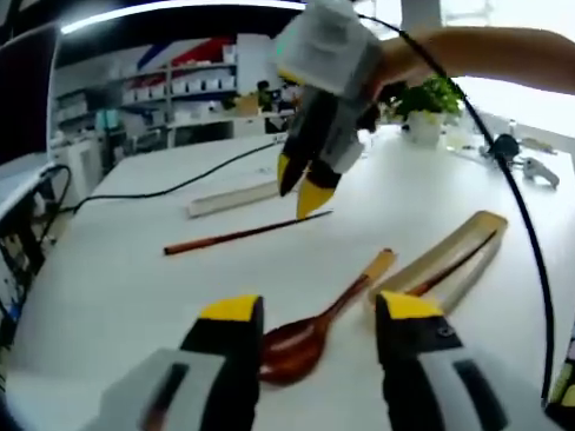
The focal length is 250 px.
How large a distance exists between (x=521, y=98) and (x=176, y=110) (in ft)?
17.57

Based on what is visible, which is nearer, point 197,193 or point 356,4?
point 197,193

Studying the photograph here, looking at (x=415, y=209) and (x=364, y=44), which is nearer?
(x=364, y=44)

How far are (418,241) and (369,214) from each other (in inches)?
3.55

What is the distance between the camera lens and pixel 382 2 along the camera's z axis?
2.35 metres

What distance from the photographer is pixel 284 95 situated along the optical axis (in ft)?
10.95

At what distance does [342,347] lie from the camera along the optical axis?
5.95 inches

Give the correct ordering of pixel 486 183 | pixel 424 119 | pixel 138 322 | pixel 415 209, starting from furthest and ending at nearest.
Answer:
pixel 424 119, pixel 486 183, pixel 415 209, pixel 138 322

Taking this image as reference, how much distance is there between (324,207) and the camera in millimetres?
361

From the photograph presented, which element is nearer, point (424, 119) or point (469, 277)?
point (469, 277)

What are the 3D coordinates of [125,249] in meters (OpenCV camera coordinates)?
(-0.213, 0.049, 0.271)

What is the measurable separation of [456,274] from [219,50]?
5489mm

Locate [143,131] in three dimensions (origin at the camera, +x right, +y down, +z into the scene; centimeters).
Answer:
(-281.6, -148.4, 392.6)

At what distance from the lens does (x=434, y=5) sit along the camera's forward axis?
166.3 centimetres

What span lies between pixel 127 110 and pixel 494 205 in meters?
5.35

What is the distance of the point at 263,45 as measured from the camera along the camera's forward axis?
440.7cm

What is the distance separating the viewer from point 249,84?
14.950 feet

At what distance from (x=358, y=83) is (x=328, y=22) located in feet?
0.18

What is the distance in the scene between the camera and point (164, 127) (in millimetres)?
3880

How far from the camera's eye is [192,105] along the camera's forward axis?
4290mm

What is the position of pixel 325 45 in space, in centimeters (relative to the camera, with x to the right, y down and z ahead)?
(2.2, -10.9, 13.0)

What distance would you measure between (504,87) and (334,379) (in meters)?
2.71

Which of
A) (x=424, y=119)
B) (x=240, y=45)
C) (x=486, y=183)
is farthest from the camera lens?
(x=240, y=45)
